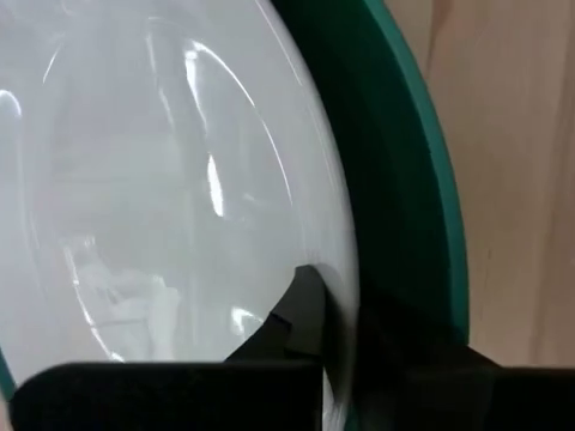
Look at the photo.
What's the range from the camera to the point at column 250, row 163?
12.9 centimetres.
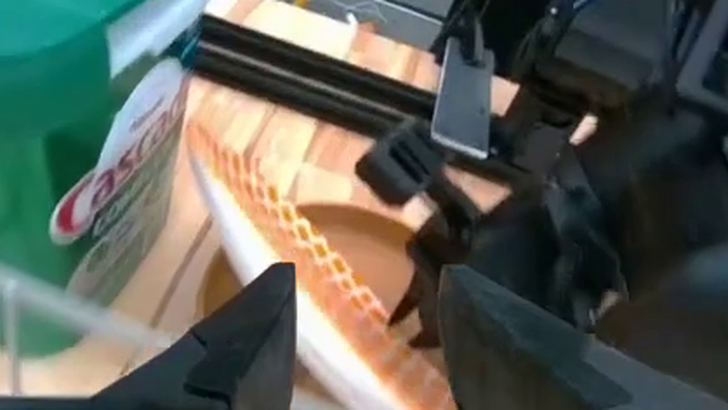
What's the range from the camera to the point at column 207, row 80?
47.3 centimetres.
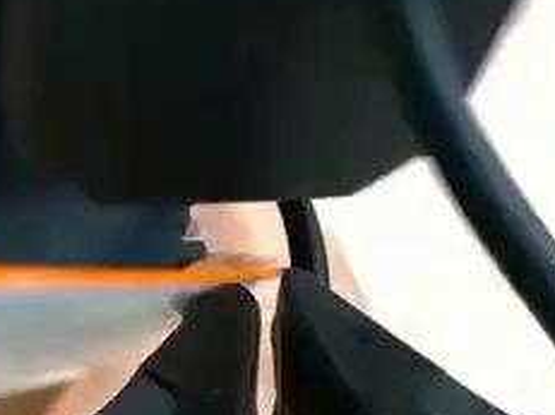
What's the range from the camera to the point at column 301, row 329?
8.7 centimetres.
